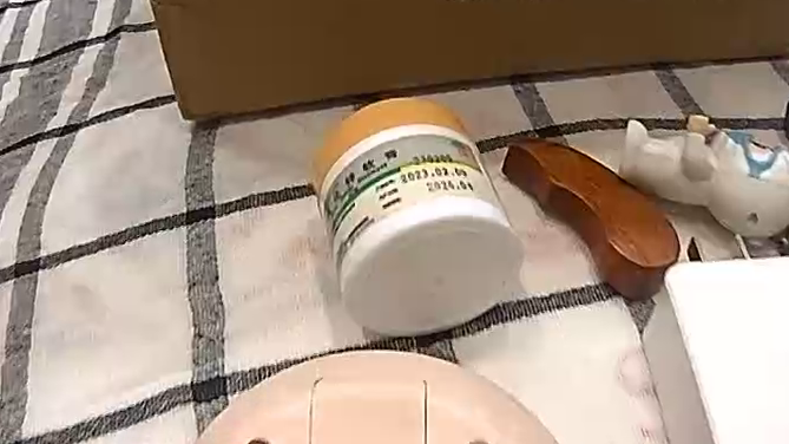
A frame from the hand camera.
### Please tell me the depth of the small yellow-lidded jar @ (x=422, y=237) as seen from the camera. (in centimeters) Digits only.
14.0

### How broad is the small yellow-lidded jar @ (x=422, y=237)? (in centimeters) Digits only.
3.5

### Figure out the length of the small yellow-lidded jar @ (x=422, y=237). (in centimeters) Digits only.
5.2

